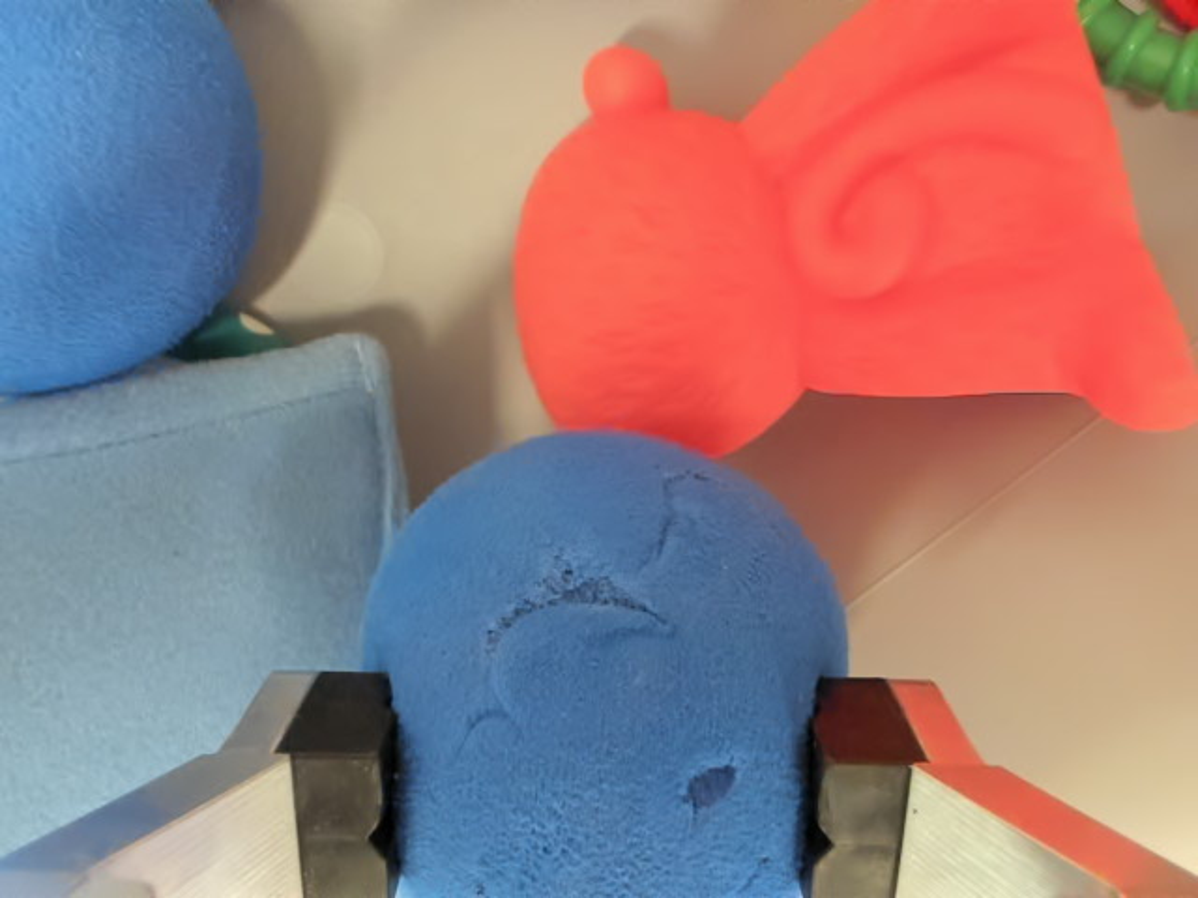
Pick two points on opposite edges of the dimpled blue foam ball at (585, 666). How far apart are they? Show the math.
Real span: about 5.3 cm
Opposite edges: (367, 666), (847, 666)
Span in the image = 847 - 367 = 480 px
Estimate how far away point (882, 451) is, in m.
0.150
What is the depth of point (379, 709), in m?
0.096
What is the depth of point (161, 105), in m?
0.106
